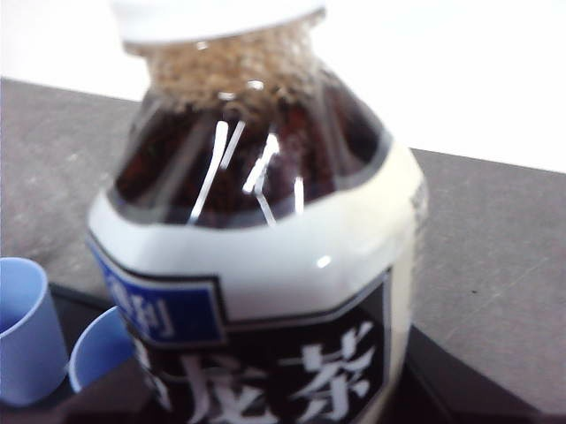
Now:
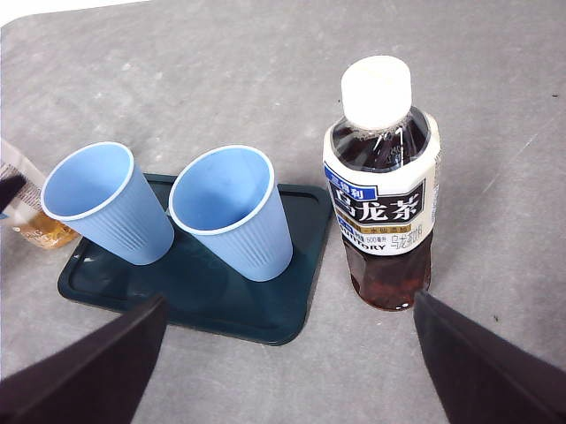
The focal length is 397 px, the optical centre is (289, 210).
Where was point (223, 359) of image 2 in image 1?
out of view
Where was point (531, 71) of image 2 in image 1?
[457, 273]
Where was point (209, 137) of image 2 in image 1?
hidden
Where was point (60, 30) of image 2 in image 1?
[22, 115]
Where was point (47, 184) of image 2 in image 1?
out of view
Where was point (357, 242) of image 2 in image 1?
out of view
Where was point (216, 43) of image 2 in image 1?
hidden
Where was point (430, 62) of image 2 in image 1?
hidden
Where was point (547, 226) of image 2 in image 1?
out of view
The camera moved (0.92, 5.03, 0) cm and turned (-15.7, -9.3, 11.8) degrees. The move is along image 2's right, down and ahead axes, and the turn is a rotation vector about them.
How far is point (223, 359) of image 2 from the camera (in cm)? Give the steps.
Same point in image 1: out of view, so can't triangulate
Depth ≈ 33.4 cm
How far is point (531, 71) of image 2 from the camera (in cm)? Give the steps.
Same point in image 1: (457, 273)
Lens distortion: small
Corrected for the turn = (457, 273) rotated by (15.7, 9.3, -11.8) degrees = (540, 118)
Shift in y = 118 - 71 = 47 px
Pixels from centre = 118 - 210 = -92 px
Depth = (focal length · move down - pixels from centre · move ahead) / shift = (397 · 5.03 - (-92) · 0) / 47 = (1996.91 - 0) / 47 = 1996.91 / 47 = 42.5 cm
